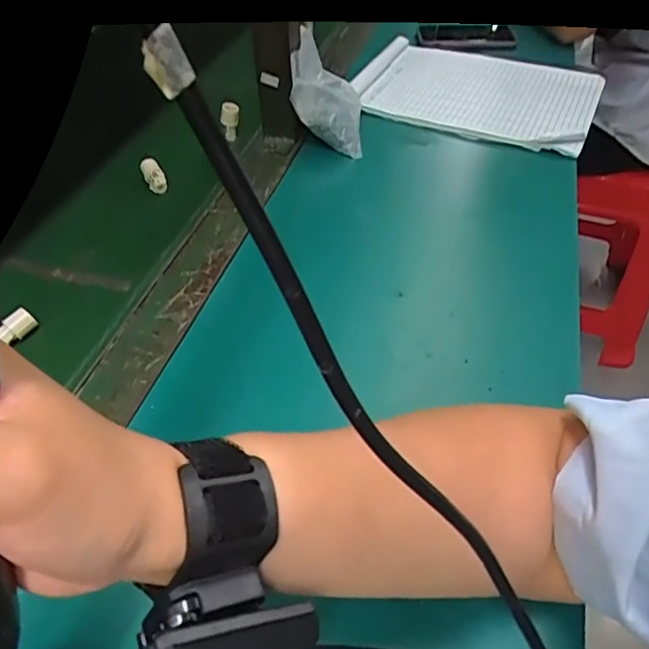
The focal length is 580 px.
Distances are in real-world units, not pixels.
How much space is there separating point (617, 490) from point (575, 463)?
0.03m

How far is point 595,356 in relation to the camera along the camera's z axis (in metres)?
1.39

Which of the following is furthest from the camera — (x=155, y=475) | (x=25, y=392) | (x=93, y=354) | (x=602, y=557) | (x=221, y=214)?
(x=221, y=214)

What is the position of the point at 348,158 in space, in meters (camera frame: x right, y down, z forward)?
(0.027, -0.187, 0.651)

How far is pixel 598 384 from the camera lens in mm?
1472

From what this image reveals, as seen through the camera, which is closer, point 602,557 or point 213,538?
point 213,538

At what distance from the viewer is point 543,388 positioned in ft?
4.75

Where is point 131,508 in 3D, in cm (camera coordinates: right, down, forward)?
(-5.8, 5.5, 17.3)

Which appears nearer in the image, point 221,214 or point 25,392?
point 25,392

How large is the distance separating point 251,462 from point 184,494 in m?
0.03

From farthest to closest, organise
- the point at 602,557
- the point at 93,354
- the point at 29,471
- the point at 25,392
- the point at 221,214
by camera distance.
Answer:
1. the point at 221,214
2. the point at 93,354
3. the point at 602,557
4. the point at 25,392
5. the point at 29,471

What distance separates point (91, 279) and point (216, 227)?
0.406 feet

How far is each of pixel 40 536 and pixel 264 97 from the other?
0.56m

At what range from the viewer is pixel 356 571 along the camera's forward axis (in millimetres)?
251

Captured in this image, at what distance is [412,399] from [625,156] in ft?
2.20

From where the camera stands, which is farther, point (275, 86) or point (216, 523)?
point (275, 86)

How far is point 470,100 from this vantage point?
736mm

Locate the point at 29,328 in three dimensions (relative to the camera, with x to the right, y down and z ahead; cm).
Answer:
(-23.7, 0.4, 46.4)

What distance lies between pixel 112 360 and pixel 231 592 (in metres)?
0.28

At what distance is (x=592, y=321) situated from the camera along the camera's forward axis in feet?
4.23

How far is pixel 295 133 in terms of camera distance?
2.141 feet

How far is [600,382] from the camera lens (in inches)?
57.78

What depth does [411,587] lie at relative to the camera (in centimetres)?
27.2
